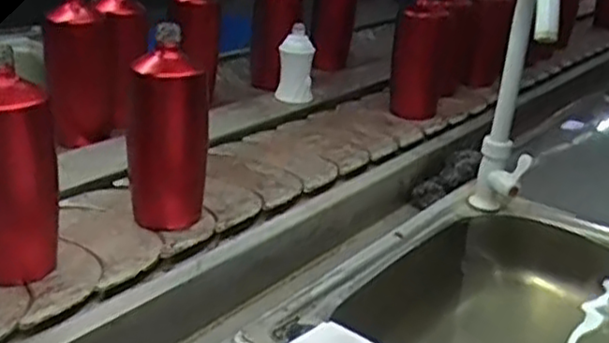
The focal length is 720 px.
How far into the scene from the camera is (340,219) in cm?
87.2

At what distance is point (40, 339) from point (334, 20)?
1.11 meters

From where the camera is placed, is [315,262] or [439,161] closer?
[315,262]

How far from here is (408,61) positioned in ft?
4.16

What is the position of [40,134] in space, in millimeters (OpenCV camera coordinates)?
(-236, -33, 638)

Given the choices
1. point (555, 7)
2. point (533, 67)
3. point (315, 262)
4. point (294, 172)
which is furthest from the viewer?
point (533, 67)

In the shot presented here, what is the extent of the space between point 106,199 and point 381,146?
17.39 inches

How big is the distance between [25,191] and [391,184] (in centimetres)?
48.4

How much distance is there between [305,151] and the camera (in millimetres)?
1045

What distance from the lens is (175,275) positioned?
2.206 ft

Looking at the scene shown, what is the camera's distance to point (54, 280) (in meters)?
0.66

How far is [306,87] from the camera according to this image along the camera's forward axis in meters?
1.24

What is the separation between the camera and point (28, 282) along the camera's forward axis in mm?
659

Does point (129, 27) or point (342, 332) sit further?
point (129, 27)

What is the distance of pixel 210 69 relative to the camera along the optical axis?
124.4 centimetres

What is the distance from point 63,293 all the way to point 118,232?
134 mm

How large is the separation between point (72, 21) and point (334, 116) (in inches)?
17.95

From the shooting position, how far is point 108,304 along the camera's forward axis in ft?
2.09

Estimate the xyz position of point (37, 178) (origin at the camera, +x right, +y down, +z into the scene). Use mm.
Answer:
(-241, 6, 646)

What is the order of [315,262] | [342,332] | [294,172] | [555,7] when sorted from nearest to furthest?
[342,332] < [555,7] < [315,262] < [294,172]

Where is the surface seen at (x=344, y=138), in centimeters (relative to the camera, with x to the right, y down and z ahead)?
(6.1, -5.1, 110.9)

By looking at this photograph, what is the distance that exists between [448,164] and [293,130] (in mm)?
240

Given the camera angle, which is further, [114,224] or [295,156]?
[295,156]
